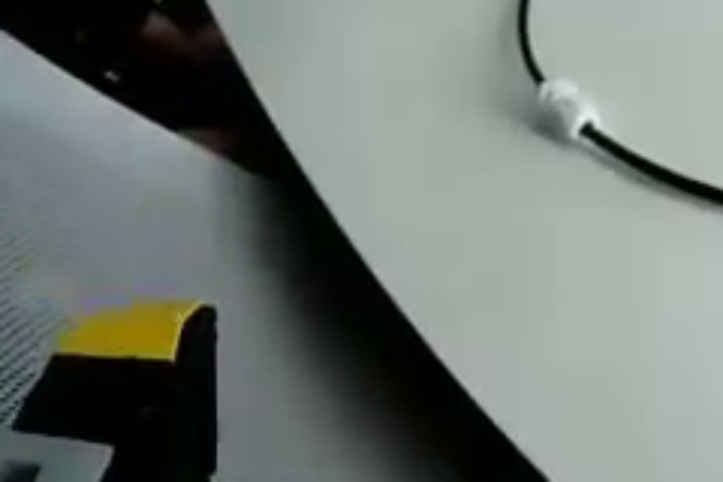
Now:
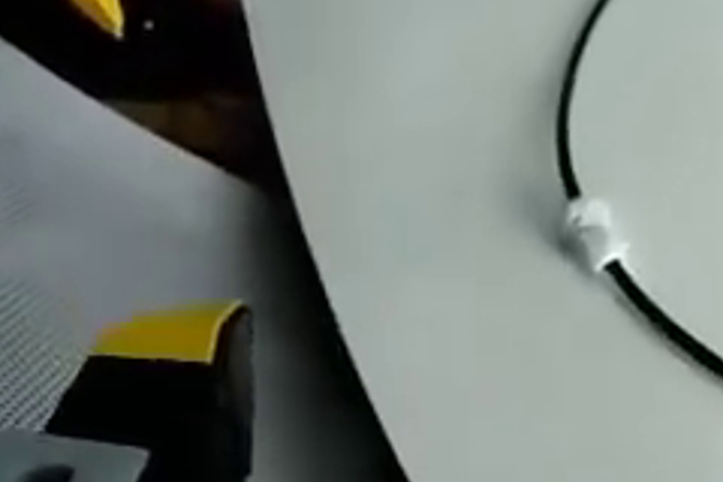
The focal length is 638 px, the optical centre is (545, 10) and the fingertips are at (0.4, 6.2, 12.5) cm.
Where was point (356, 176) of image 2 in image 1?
[346, 116]
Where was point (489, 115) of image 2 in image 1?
[457, 46]
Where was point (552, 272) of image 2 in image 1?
[535, 148]
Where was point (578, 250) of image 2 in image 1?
[555, 125]
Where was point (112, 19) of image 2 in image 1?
out of view
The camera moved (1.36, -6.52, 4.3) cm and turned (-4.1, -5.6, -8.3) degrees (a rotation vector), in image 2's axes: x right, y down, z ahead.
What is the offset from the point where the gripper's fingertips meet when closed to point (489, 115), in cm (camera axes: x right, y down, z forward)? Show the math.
In image 1: (457, 46)
Lens distortion: small
Corrected for the turn = (457, 46) rotated by (4.1, 5.6, 8.3) degrees = (519, -8)
Parallax in y = -8 − 115 = -123 px
Pixels from centre = -8 − 10 = -18 px
Depth = (focal length × move down − pixels from centre × move ahead) ÷ parallax = (638 × (-6.52) − (-18) × 4.3) ÷ (-123) = (-4159.76 − (-77.4)) ÷ (-123) = -4082.36 ÷ (-123) = 33.2 cm
Right of the camera ≈ -3.0 cm
Down from the camera ≈ 5.6 cm
From the fingertips = (right, down, depth) − fingertips = (-3.0, 5.6, 33.2) − (0.4, 6.2, 12.5) = (-3.4, -0.6, 20.7) cm
Between the fingers? no
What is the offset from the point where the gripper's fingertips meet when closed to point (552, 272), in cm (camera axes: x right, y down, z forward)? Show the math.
In image 1: (535, 148)
Lens distortion: too large to triangulate
Estimated depth ≈ 25.1 cm
Right of the camera ≈ 0.3 cm
Down from the camera ≈ 11.0 cm
From the fingertips = (right, down, depth) − fingertips = (0.3, 11.0, 25.1) − (0.4, 6.2, 12.5) = (-0.1, 4.8, 12.6) cm
Between the fingers? no
